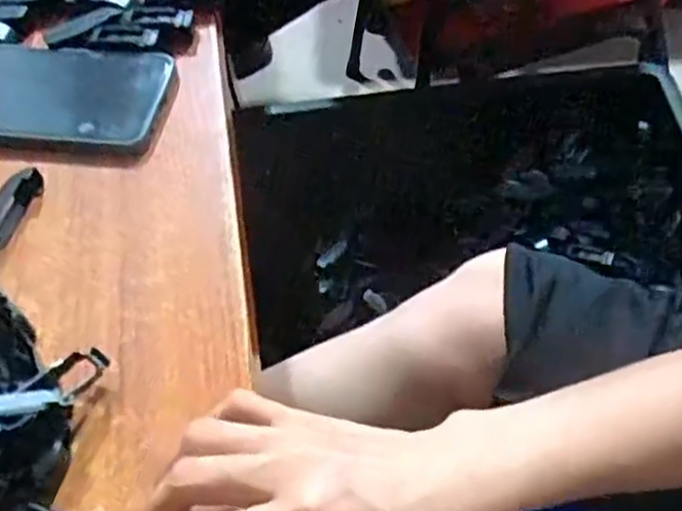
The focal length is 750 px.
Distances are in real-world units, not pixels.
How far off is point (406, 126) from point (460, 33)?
129 millimetres

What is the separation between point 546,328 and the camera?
0.42m

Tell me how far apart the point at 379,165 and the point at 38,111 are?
1.564ft

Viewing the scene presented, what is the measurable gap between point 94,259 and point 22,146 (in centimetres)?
10.3

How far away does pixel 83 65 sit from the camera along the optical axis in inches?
18.54

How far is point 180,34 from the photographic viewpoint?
47.9 centimetres

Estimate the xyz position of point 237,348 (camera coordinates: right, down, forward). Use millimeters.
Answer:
(-51, 45, 365)

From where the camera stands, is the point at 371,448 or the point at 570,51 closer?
the point at 371,448

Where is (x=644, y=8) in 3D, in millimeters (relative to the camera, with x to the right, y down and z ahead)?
(345, -281, 849)

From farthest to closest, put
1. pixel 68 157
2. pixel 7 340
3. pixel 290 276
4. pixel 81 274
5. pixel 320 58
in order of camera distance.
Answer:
1. pixel 320 58
2. pixel 290 276
3. pixel 68 157
4. pixel 81 274
5. pixel 7 340

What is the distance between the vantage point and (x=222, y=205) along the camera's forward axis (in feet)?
1.34

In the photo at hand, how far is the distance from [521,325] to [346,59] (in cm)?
88.9

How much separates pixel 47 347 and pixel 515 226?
588 millimetres

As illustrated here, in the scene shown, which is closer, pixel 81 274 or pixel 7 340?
pixel 7 340

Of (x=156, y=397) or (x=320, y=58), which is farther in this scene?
(x=320, y=58)

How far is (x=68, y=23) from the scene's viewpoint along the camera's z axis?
49.2 centimetres

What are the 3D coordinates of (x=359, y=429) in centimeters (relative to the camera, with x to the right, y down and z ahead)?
(0.8, 7.4, 32.2)

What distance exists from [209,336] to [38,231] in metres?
0.12

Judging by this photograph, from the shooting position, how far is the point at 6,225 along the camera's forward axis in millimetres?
411

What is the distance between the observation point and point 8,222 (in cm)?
41.2

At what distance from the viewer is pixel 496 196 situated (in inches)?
33.62

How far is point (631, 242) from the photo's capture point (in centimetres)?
78.1

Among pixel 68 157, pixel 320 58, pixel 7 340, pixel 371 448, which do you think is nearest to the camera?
pixel 371 448
